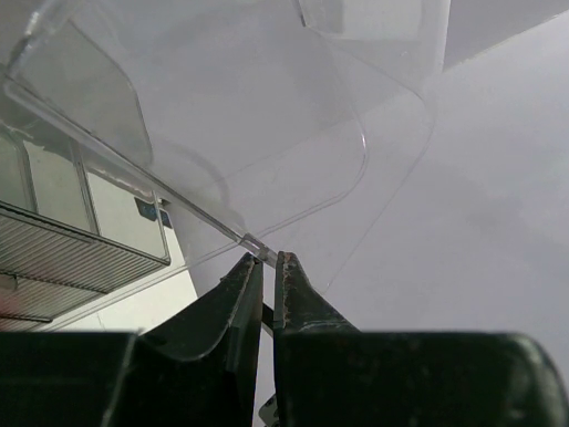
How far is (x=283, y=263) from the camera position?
12.8cm

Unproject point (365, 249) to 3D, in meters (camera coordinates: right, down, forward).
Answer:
(0.140, 0.062, 0.747)

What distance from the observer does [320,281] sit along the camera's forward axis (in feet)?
2.423

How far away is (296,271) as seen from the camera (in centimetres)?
12.1

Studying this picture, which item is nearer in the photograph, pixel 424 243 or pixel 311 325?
pixel 311 325

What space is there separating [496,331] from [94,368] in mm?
741

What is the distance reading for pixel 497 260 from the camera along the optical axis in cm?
69.1

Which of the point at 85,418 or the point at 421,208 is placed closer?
the point at 85,418

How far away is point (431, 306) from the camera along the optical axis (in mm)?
701

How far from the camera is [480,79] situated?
2.512ft

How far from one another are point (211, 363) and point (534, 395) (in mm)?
38

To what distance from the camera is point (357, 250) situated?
74.8 centimetres

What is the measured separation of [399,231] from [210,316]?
68.6 cm

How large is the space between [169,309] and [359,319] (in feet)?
1.011

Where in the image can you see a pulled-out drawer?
[255, 243]

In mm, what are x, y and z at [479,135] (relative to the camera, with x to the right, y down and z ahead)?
(336, -134, 743)

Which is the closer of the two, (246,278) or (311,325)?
(311,325)

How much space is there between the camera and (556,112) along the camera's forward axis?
2.366 ft
